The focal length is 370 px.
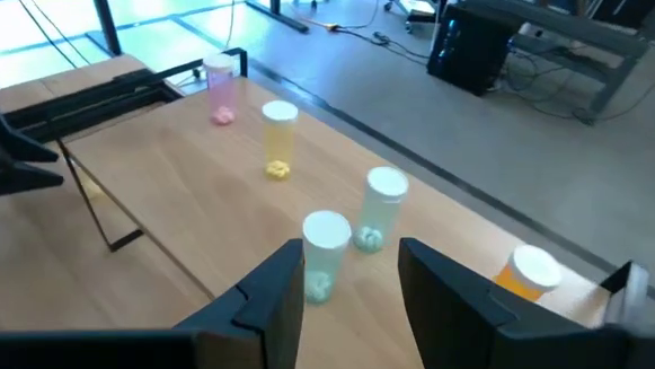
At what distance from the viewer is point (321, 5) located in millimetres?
3411

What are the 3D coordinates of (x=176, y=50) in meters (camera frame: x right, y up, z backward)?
(-1.027, 0.910, -2.465)

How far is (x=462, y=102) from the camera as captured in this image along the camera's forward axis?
8.048ft

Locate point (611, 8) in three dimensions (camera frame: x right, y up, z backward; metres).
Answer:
(2.033, 1.260, -2.641)

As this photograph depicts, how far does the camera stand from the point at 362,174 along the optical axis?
325 millimetres

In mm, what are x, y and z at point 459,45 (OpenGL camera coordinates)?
(888, 935, -2481)

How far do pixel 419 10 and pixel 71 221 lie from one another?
333.9 centimetres

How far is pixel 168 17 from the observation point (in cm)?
281.2

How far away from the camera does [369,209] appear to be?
9.46 inches

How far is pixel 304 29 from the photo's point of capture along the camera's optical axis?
2957 mm

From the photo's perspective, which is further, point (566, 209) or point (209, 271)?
point (566, 209)

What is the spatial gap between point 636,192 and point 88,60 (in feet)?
10.776

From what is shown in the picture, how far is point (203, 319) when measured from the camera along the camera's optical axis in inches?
2.38

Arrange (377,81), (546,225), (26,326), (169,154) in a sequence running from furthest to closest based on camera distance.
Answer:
(377,81) → (546,225) → (26,326) → (169,154)

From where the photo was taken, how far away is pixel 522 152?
6.962 feet

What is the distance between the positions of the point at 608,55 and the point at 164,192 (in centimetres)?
337.3

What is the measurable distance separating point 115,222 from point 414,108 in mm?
2114

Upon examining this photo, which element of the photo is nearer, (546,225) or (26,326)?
(26,326)

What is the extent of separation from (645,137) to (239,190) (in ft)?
10.170

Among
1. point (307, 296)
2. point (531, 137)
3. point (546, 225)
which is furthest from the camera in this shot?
point (531, 137)

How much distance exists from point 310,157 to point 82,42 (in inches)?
108.57

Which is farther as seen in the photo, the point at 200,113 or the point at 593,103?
the point at 593,103

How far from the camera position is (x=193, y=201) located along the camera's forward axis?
0.277 meters
